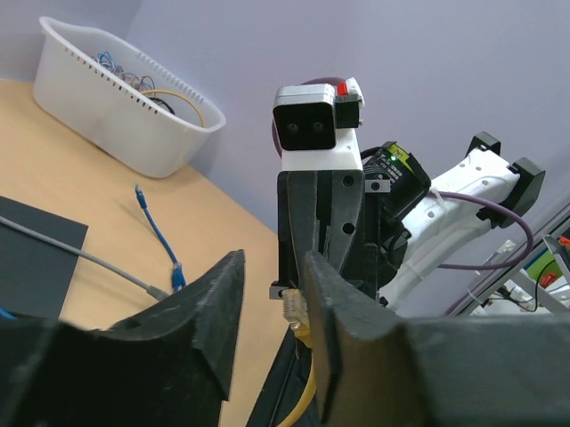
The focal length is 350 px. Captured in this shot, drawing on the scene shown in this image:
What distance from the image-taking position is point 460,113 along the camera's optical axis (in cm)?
72.5

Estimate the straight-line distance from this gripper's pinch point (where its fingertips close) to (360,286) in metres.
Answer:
0.105

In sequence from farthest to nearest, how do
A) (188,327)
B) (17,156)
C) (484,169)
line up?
(17,156), (484,169), (188,327)

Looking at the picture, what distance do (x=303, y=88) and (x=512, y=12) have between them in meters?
0.666

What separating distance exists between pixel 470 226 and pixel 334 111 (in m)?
0.330

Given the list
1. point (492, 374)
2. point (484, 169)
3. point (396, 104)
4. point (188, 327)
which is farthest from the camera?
point (396, 104)

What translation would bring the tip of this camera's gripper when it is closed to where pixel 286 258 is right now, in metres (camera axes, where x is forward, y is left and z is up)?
(0.106, -0.005, -0.013)

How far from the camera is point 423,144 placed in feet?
2.487

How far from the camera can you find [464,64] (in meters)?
0.699

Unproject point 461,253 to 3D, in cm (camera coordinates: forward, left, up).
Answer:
(81.1, -40.8, -8.1)

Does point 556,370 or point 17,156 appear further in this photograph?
point 17,156

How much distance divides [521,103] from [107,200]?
2.622ft

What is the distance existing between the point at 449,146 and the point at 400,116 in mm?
124

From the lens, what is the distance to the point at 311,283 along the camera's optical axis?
10.2 centimetres

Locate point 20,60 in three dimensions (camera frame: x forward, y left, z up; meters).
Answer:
(0.647, 0.500, 0.298)

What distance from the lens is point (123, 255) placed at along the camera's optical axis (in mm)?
480

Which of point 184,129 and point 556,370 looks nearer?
point 556,370

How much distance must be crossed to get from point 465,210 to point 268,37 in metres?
0.578

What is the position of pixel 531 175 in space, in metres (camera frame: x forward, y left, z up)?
(0.404, -0.286, 0.050)

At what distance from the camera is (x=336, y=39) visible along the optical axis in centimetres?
73.7

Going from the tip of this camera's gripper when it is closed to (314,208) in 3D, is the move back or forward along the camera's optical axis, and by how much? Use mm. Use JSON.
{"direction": "forward", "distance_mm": 75}

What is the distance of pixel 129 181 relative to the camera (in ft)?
2.071

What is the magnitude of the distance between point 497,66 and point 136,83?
0.746m

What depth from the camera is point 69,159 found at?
56.9 centimetres

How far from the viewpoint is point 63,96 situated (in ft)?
1.999

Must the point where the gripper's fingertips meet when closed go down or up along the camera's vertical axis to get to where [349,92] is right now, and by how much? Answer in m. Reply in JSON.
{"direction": "up", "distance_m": 0.106}

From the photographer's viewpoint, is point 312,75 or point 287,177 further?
point 312,75
